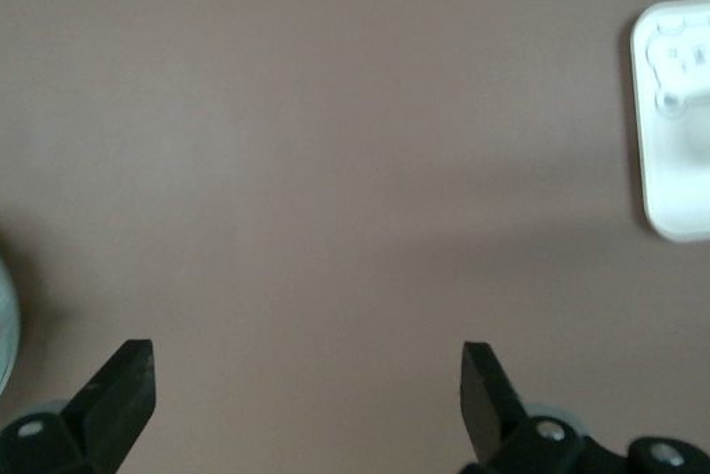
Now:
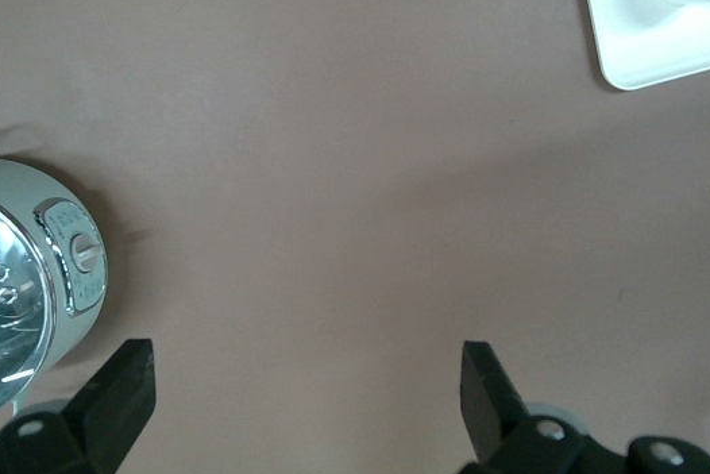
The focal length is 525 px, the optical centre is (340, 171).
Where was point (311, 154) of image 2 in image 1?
[284, 253]
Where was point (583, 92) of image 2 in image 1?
[620, 232]
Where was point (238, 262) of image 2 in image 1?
[176, 367]
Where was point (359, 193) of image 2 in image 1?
[334, 309]
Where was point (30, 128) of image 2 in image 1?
out of view
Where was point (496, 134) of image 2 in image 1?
[508, 265]
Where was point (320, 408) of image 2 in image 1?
out of view
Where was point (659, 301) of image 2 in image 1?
out of view
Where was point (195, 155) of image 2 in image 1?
[148, 231]
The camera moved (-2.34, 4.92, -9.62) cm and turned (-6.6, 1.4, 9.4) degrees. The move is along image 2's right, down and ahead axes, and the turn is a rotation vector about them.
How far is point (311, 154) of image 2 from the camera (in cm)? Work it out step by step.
Same point in image 1: (284, 253)
Lens distortion: small
Without the rotation = (284, 253) rotated by (6.6, -1.4, -9.4) degrees = (281, 201)
Disparity in y = 201 - 154 = 47 px
Pixels from centre = 201 - 171 = 30 px
Depth = (focal length * move down - pixels from centre * move ahead) / disparity = (525 * 4.92 - 30 * (-9.62)) / 47 = (2583 - (-288.6)) / 47 = 2871.6 / 47 = 61.1 cm
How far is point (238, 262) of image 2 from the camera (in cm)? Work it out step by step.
Same point in image 1: (176, 367)
Lens distortion: small
Without the rotation = (176, 367) rotated by (6.6, -1.4, -9.4) degrees = (197, 326)
Disparity in y = 326 - 262 = 64 px
Pixels from centre = 326 - 171 = 155 px
Depth = (focal length * move down - pixels from centre * move ahead) / disparity = (525 * 4.92 - 155 * (-9.62)) / 64 = (2583 - (-1491.1)) / 64 = 4074.1 / 64 = 63.7 cm
